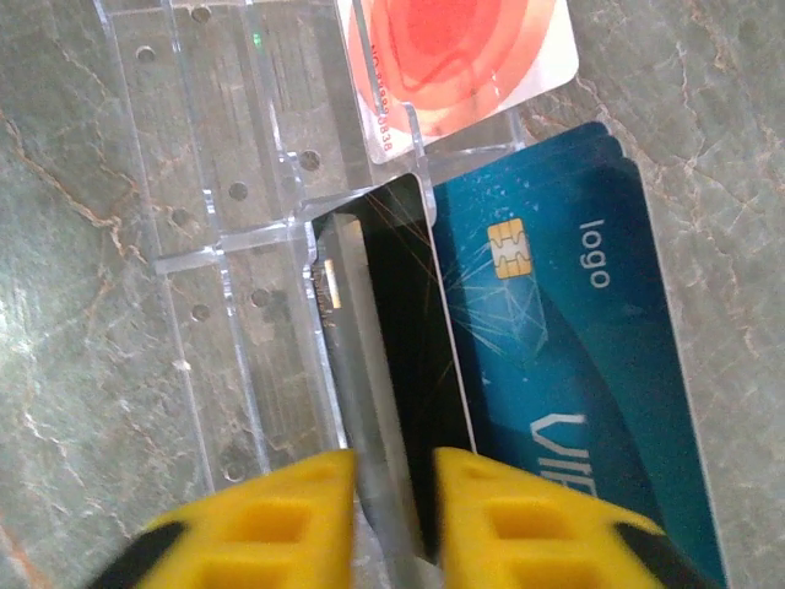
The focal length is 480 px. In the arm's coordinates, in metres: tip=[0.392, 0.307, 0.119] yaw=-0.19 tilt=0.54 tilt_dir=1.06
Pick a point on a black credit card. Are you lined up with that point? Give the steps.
Black credit card: pixel (398, 320)
Going straight down, the gripper lands at: (389, 454)
Error right in the picture ≈ 0.003 m
Error up in the picture ≈ 0.029 m
Picture right, in the arm's axes = (cos(yaw), sin(yaw)) = (cos(-0.19), sin(-0.19)) = (0.982, -0.189)
Picture up, in the arm's axes = (-sin(yaw), cos(yaw)) = (0.189, 0.982)
Move = error right × picture right + error up × picture up = 0.003 × (0.982, -0.189) + 0.029 × (0.189, 0.982) = (0.008, 0.028) m
Goal = tip + move = (0.392, 0.307) + (0.008, 0.028) = (0.400, 0.335) m
Length of the move = √(0.008² + 0.028²) = 0.029 m
Lined up (within 0.02 m)? 0.029 ≥ 0.02, so no
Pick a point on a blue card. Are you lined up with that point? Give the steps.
Blue card: pixel (552, 368)
Going straight down, the gripper lands at: (389, 454)
Error right in the picture ≈ 0.027 m
Error up in the picture ≈ 0.020 m
Picture right, in the arm's axes = (cos(yaw), sin(yaw)) = (cos(-0.19), sin(-0.19)) = (0.982, -0.189)
Picture up, in the arm's axes = (-sin(yaw), cos(yaw)) = (0.189, 0.982)
Move = error right × picture right + error up × picture up = 0.027 × (0.982, -0.189) + 0.020 × (0.189, 0.982) = (0.030, 0.015) m
Goal = tip + move = (0.392, 0.307) + (0.030, 0.015) = (0.422, 0.322) m
Length of the move = √(0.030² + 0.015²) = 0.034 m
Lined up (within 0.02 m)? 0.034 ≥ 0.02, so no
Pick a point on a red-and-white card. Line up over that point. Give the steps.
Red-and-white card: pixel (460, 60)
Going straight down, the gripper lands at: (389, 454)
Error right in the picture ≈ 0.014 m
Error up in the picture ≈ 0.083 m
Picture right, in the arm's axes = (cos(yaw), sin(yaw)) = (cos(-0.19), sin(-0.19)) = (0.982, -0.189)
Picture up, in the arm's axes = (-sin(yaw), cos(yaw)) = (0.189, 0.982)
Move = error right × picture right + error up × picture up = 0.014 × (0.982, -0.189) + 0.083 × (0.189, 0.982) = (0.029, 0.079) m
Goal = tip + move = (0.392, 0.307) + (0.029, 0.079) = (0.421, 0.386) m
Length of the move = √(0.029² + 0.079²) = 0.084 m
Lined up before the move (within 0.02 m)? 0.084 ≥ 0.02, so no
